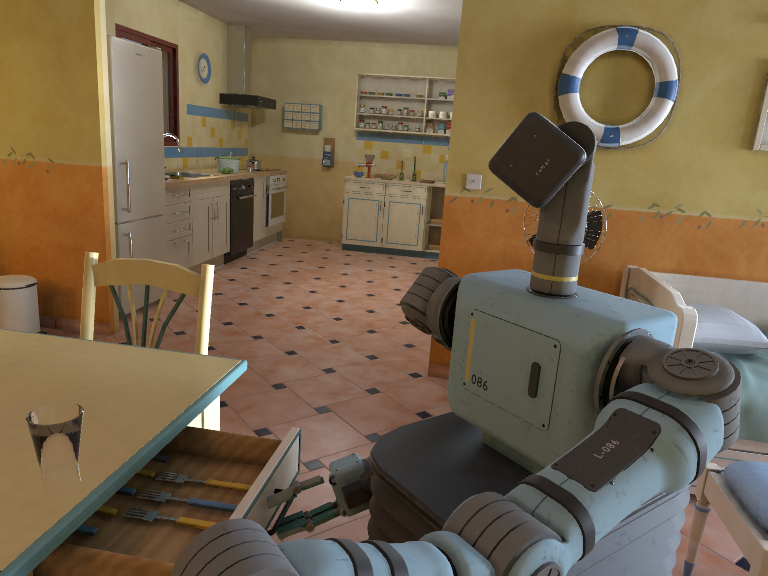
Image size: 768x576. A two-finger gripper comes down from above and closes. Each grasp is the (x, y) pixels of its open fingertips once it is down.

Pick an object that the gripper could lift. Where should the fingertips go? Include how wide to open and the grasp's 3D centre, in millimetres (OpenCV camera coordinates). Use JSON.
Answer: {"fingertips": [[19, 438], [92, 426]], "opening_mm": 90, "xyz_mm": [-467, 207, 824]}

